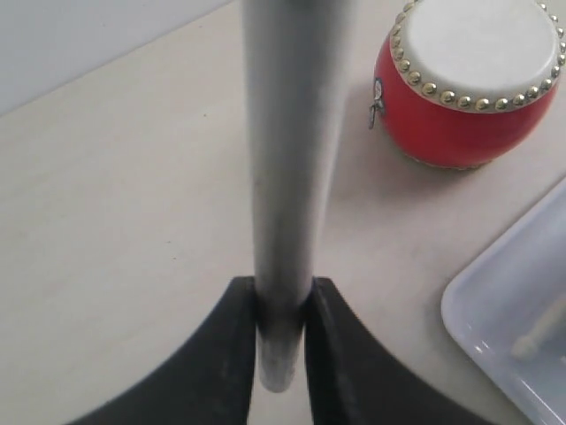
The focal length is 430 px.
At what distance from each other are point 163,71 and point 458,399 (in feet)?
1.343

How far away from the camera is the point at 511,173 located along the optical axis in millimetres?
381

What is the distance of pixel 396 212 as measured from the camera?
1.235ft

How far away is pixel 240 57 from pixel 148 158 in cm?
14.7

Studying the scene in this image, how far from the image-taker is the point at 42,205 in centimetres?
41.7

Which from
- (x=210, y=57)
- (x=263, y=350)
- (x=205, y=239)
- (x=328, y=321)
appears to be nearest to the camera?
(x=328, y=321)

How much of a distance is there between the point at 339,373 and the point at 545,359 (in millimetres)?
317

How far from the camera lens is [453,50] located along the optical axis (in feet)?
1.030

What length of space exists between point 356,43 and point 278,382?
0.395m

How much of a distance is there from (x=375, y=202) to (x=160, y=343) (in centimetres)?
21.4

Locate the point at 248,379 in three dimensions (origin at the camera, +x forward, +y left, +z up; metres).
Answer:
(0.099, 0.007, -0.042)

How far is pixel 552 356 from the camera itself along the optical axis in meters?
0.318

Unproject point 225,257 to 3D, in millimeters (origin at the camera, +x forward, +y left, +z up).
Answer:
(376, 49, -56)

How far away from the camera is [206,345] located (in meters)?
0.081

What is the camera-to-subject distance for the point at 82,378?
1.139ft

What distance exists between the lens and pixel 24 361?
358mm

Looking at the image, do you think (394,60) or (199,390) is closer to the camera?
(199,390)

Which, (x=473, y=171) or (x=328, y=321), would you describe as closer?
(x=328, y=321)

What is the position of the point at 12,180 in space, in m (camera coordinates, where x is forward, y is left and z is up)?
(0.434, 0.265, 0.012)

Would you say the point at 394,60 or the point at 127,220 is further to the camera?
the point at 127,220

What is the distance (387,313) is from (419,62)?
7.52 inches

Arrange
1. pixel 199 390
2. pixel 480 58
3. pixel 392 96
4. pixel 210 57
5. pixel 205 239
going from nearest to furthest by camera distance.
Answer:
pixel 199 390
pixel 480 58
pixel 392 96
pixel 205 239
pixel 210 57

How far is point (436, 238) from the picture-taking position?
0.364 m
